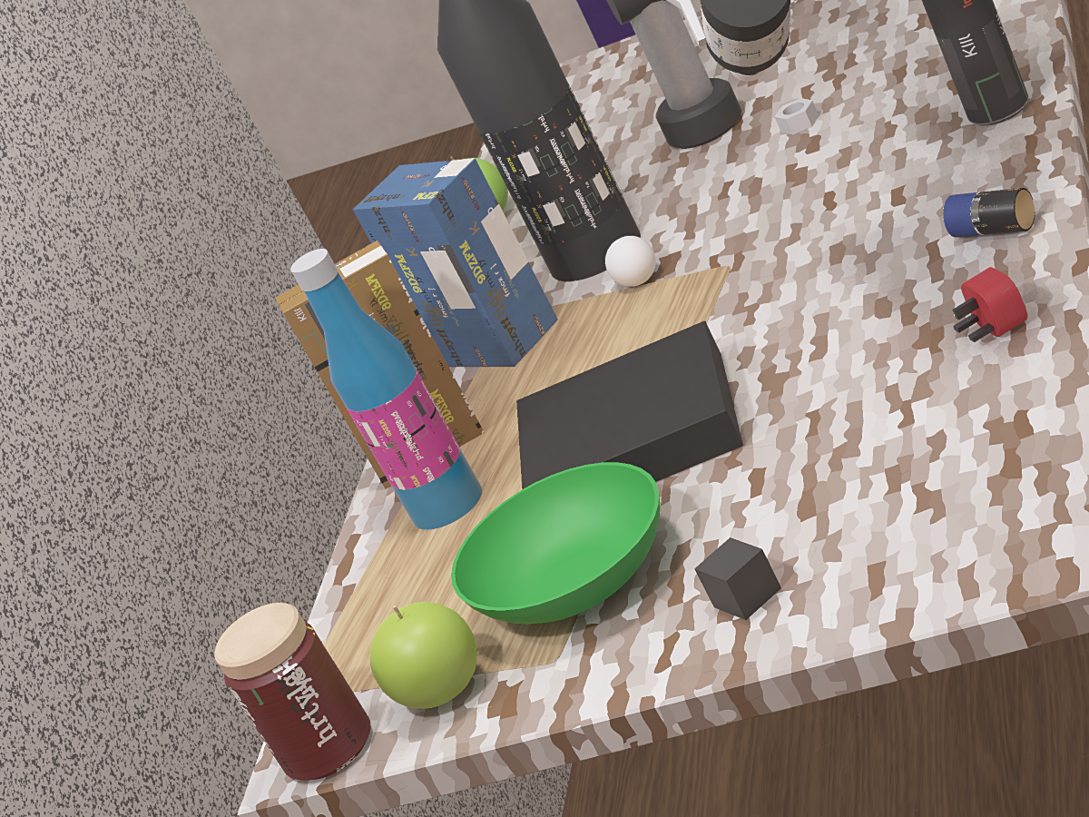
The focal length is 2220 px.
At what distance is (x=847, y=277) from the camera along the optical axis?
1743mm

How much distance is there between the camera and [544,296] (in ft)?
6.20

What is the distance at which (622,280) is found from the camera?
1875mm

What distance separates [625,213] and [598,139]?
0.27 metres

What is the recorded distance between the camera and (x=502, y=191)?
211.7cm

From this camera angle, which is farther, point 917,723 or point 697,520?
point 917,723

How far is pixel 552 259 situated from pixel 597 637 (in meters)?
0.55

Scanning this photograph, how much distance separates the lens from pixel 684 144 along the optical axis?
2.08 metres

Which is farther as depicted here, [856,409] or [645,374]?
[645,374]

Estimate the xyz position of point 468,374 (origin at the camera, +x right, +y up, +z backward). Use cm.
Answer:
(-6.5, 2.9, -189.3)

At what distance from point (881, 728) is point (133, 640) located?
103.0 cm

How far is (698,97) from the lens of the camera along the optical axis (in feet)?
6.79

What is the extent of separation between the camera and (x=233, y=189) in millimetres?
2441

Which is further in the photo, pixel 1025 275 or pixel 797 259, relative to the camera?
pixel 797 259

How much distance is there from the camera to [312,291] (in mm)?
1614

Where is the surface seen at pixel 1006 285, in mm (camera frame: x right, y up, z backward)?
(324, 86, -1554)

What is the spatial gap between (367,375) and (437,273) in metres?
0.23
